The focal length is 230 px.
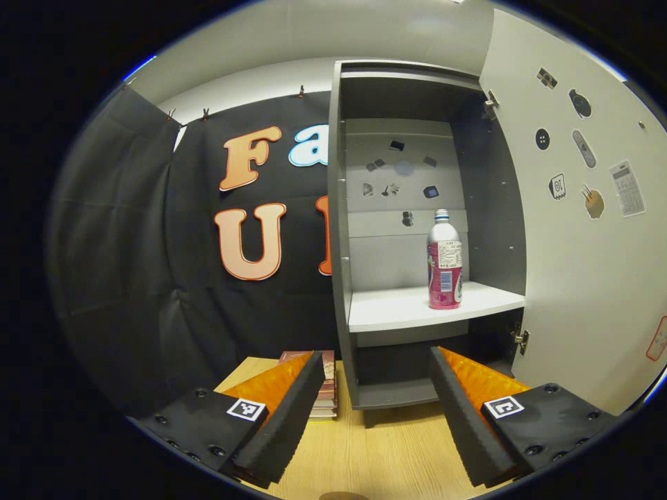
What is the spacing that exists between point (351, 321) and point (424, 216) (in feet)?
1.43

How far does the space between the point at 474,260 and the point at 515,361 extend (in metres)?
0.35

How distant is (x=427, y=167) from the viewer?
62.0 cm

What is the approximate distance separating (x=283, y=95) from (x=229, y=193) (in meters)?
0.65

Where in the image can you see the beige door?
(590, 230)

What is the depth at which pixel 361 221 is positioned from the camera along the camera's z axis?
63.2cm

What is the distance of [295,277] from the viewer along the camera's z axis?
0.81m

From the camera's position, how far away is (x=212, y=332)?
85.6 centimetres

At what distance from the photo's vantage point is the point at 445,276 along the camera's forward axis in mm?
346

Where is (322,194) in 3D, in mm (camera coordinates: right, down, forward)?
(-47, -230, 799)

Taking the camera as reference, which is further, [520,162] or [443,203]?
[443,203]

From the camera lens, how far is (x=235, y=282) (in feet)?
2.77

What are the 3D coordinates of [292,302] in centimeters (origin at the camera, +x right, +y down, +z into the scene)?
(-16.3, 22.4, 81.8)

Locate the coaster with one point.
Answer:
(342, 496)

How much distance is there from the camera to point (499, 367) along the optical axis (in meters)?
0.33

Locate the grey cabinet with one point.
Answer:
[339,230]

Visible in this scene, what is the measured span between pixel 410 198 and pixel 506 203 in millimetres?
296

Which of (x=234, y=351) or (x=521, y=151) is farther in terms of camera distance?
(x=234, y=351)

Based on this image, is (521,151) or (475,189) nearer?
(521,151)

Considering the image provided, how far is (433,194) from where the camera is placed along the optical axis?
2.015 feet
